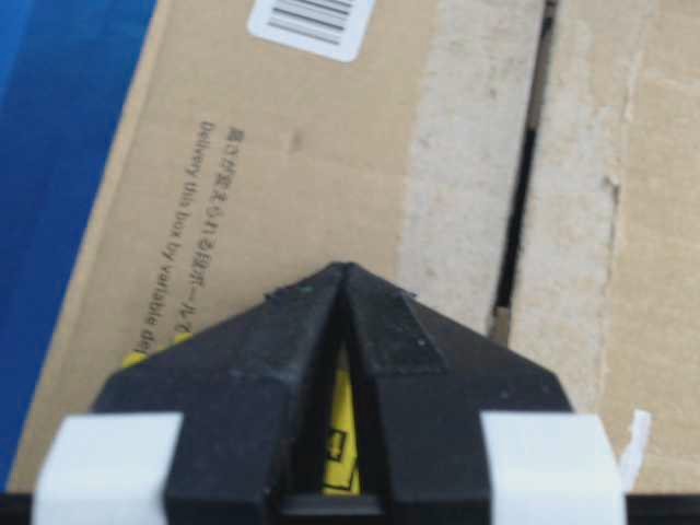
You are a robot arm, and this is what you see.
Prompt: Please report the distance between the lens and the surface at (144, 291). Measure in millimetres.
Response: About 164 mm.

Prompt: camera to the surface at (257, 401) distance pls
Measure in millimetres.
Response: About 74 mm.

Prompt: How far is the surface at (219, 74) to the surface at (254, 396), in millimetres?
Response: About 118 mm.

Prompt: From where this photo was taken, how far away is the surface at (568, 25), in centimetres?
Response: About 18.3 cm.

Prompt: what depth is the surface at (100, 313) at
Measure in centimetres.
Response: About 16.3 cm.

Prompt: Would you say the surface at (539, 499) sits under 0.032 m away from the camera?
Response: Nope.

